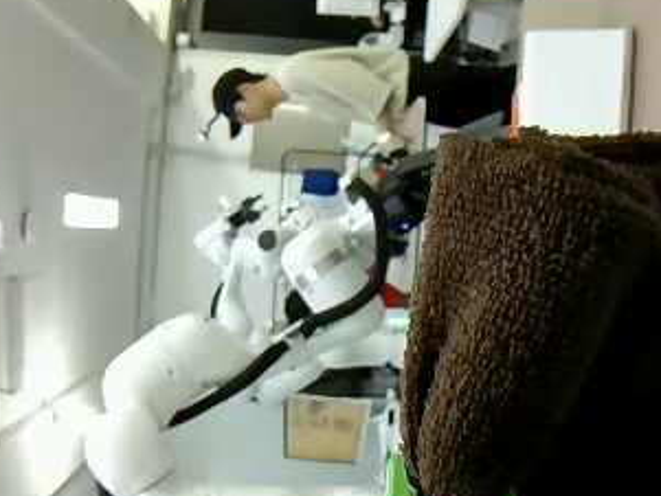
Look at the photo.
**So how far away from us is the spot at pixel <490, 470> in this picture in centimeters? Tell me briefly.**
The spot at pixel <490, 470> sits about 11 centimetres away.

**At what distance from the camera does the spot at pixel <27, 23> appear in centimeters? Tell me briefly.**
It's roughly 357 centimetres from the lens.

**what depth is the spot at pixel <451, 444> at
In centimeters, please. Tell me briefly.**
Its depth is about 11 centimetres.

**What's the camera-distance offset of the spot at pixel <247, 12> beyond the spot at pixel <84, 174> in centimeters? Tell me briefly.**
Estimated 207 centimetres.

